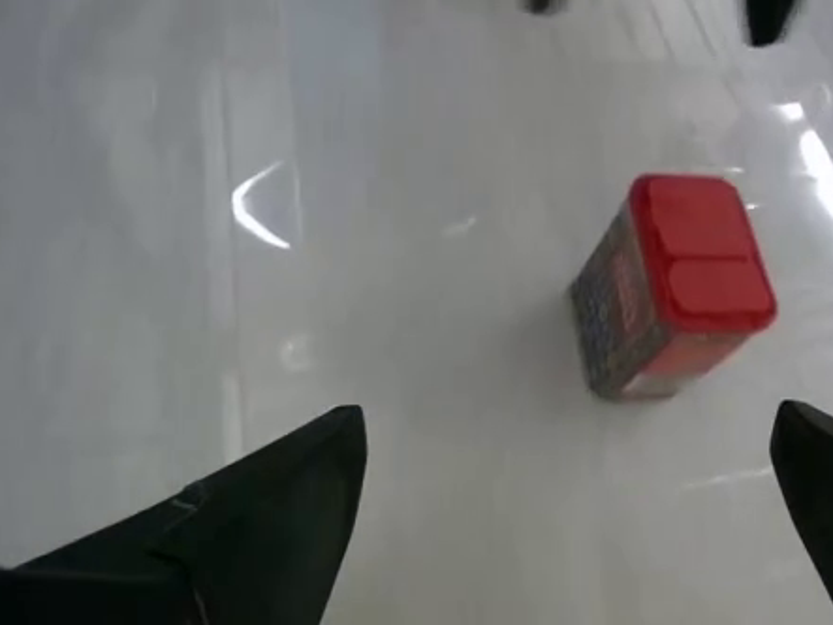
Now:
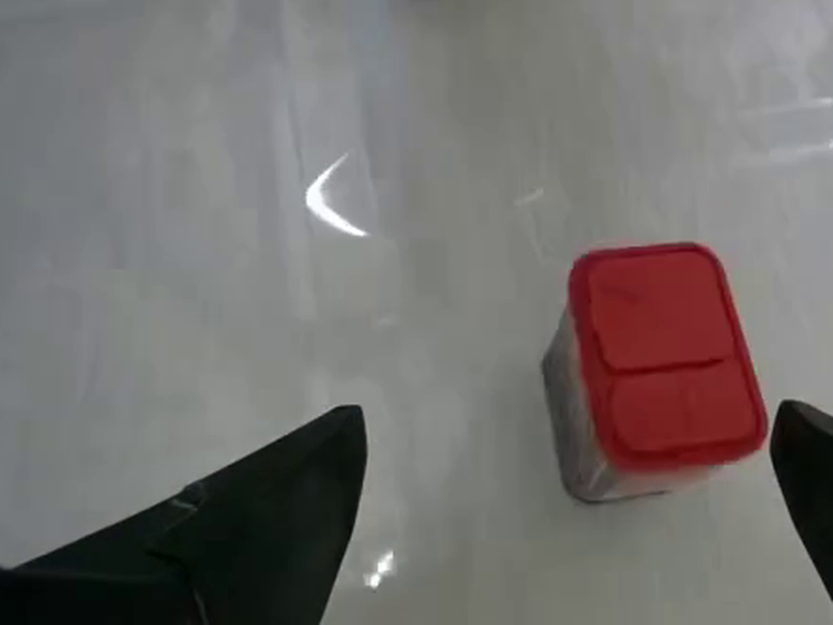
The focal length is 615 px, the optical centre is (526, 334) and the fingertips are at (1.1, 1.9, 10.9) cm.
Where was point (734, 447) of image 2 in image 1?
[756, 318]
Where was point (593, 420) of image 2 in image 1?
[652, 293]
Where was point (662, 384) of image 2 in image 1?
[704, 269]
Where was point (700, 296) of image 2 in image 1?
[726, 213]
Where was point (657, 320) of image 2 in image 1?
[697, 225]
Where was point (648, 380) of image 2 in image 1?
[693, 265]
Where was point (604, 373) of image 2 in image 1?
[661, 258]
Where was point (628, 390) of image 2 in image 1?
[680, 270]
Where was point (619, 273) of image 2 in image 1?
[668, 189]
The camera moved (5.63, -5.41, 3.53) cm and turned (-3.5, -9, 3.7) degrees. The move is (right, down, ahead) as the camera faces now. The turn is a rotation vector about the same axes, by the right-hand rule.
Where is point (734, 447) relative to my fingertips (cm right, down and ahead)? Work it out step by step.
Same point in image 1: (756, 318)
Lens distortion: small
Corrected for the turn = (756, 318) rotated by (3.5, 9, -3.7) degrees = (872, 258)
Disparity in y = 258 - 447 = -189 px
Pixels from centre = 258 - 334 = -76 px
Depth = (focal length · move down - pixels from centre · move ahead) / disparity = (615 · (-5.41) - (-76) · 3.53) / (-189) = (-3327.15 - (-268.28)) / (-189) = -3058.87 / (-189) = 16.2 cm
Right of the camera = (x - centre x) · depth / focal length = (734 - 526) · 16.2 / 615 = 5.5 cm
Down from the camera = (y - centre y) · depth / focal length = (447 - 334) · 16.2 / 615 = 3.0 cm
From the fingertips = (right, down, depth) - fingertips = (5.5, 3.0, 16.2) - (1.1, 1.9, 10.9) = (4.4, 1.1, 5.3) cm
Would closing now pinch that exact spot? no
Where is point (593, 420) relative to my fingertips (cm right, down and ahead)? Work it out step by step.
Same point in image 1: (652, 293)
Lens distortion: small
Corrected for the turn = (652, 293) rotated by (3.5, 9, -3.7) degrees = (754, 240)
Disparity in y = 240 - 420 = -180 px
Pixels from centre = 240 - 334 = -94 px
Depth = (focal length · move down - pixels from centre · move ahead) / disparity = (615 · (-5.41) - (-94) · 3.53) / (-180) = (-3327.15 - (-331.82)) / (-180) = -2995.33 / (-180) = 16.6 cm
Right of the camera = (x - centre x) · depth / focal length = (593 - 526) · 16.6 / 615 = 1.8 cm
Down from the camera = (y - centre y) · depth / focal length = (420 - 334) · 16.6 / 615 = 2.3 cm
From the fingertips = (right, down, depth) - fingertips = (1.8, 2.3, 16.6) - (1.1, 1.9, 10.9) = (0.7, 0.4, 5.7) cm
Would closing now pinch that exact spot? no
